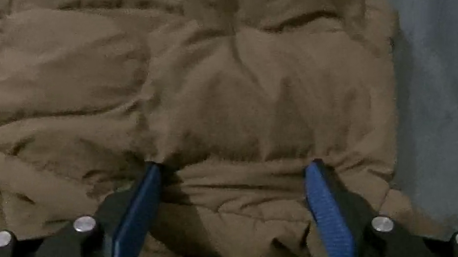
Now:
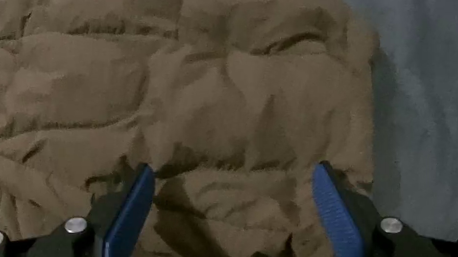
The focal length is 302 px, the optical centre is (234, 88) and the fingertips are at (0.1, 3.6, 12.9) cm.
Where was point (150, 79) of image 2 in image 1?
[151, 59]
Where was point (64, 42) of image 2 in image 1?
[55, 19]
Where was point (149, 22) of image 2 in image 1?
out of view
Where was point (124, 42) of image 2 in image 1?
[121, 17]
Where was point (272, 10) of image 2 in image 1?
out of view
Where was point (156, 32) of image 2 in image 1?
[158, 7]
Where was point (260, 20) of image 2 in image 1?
out of view
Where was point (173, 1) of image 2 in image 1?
out of view
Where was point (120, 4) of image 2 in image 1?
out of view
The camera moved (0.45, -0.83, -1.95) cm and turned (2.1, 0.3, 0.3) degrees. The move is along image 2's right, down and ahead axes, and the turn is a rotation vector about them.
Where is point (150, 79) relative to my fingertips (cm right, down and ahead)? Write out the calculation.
Match in image 1: (151, 59)
Lens distortion: small
Corrected for the turn = (151, 59) rotated by (-2.1, -0.3, -0.3) degrees = (149, 71)
Parallax in y = 71 - 79 = -8 px, too small to triangulate
Depth by eye: about 13.1 cm
Right of the camera = (x - centre x) * depth / focal length = (150 - 234) * 13.1 / 302 = -3.6 cm
Down from the camera = (y - centre y) * depth / focal length = (79 - 88) * 13.1 / 302 = -0.4 cm
Offset = (right, down, depth) - fingertips = (-3.6, -0.4, 13.1) - (0.1, 3.6, 12.9) = (-3.7, -4.0, 0.2) cm
Between the fingers? no
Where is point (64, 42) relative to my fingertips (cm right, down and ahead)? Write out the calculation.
Match in image 1: (55, 19)
Lens distortion: too large to triangulate
Depth by eye: about 13.8 cm
Right of the camera: about -8.8 cm
Down from the camera: about -2.4 cm
Offset = (right, down, depth) - fingertips = (-8.8, -2.4, 13.8) - (0.1, 3.6, 12.9) = (-8.9, -6.0, 0.9) cm
Between the fingers? no
